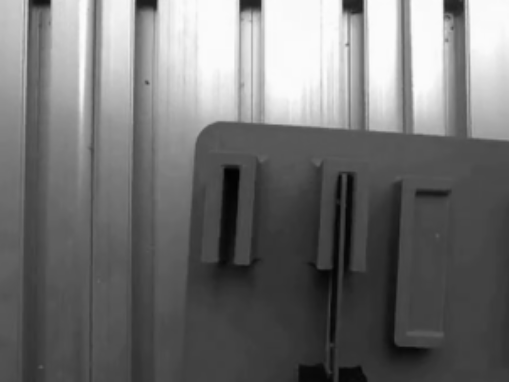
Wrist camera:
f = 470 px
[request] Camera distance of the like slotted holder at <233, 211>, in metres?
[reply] 0.160 metres.
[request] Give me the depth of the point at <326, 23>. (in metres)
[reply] 0.180 metres.
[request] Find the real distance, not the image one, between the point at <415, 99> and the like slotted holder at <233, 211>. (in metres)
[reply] 0.082 metres.
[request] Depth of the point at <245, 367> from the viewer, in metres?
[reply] 0.165 metres.
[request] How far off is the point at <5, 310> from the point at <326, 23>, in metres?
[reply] 0.162 metres.
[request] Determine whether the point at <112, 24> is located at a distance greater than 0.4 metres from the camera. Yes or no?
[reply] No.
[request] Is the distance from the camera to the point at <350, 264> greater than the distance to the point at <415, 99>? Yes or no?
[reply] No.
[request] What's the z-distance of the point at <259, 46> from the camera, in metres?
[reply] 0.185 metres.
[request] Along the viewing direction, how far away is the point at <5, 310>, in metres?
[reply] 0.179 metres.
